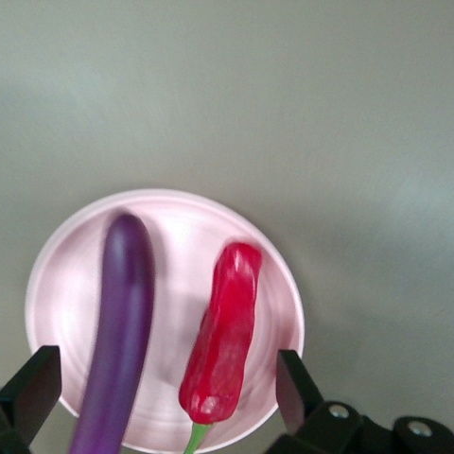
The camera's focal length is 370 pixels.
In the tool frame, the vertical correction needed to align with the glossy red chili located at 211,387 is 4.5 centimetres down.
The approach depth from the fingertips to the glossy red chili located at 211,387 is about 6.9 centimetres.
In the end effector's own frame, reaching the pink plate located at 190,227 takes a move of 0.9 centimetres right, 5.6 centimetres up and 10.4 centimetres forward.
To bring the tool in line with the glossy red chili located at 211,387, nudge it right.
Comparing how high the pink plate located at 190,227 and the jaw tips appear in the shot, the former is higher.
